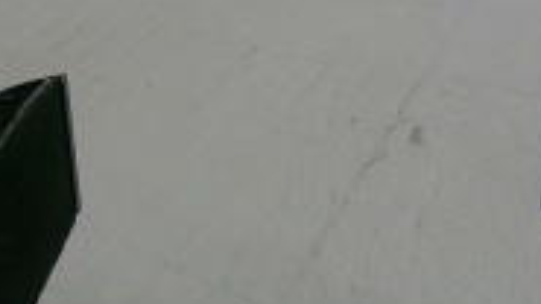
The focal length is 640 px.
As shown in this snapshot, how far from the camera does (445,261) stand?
0.20m

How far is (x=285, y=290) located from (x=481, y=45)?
0.15 metres

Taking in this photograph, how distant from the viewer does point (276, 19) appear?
314mm

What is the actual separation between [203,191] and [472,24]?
0.489 ft

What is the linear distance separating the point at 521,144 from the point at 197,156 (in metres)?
0.12

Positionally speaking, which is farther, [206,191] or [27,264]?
[206,191]

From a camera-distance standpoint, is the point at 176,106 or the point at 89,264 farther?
the point at 176,106

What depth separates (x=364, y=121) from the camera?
24.7cm

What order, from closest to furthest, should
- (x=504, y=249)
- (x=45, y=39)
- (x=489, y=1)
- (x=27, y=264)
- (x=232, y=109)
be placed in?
(x=27, y=264) → (x=504, y=249) → (x=232, y=109) → (x=489, y=1) → (x=45, y=39)

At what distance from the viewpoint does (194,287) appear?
0.20 meters

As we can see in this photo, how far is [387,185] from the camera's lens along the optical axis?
0.22 metres

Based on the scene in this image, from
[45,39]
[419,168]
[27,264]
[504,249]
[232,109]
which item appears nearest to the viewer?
[27,264]

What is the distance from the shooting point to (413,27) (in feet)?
0.96

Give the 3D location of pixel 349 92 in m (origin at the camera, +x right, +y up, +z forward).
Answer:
(0.032, 0.025, 0.262)

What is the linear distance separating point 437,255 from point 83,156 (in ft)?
0.45

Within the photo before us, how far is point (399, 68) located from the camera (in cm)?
26.9

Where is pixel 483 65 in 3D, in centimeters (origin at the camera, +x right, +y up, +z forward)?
(8.8, 3.6, 26.5)

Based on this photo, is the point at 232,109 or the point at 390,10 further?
the point at 390,10

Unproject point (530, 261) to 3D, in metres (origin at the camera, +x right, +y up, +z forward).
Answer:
(0.075, -0.031, 0.191)

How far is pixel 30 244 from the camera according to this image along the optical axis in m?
0.09

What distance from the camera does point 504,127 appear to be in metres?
0.23

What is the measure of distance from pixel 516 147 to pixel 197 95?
0.421 ft

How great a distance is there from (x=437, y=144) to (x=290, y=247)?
2.69 inches
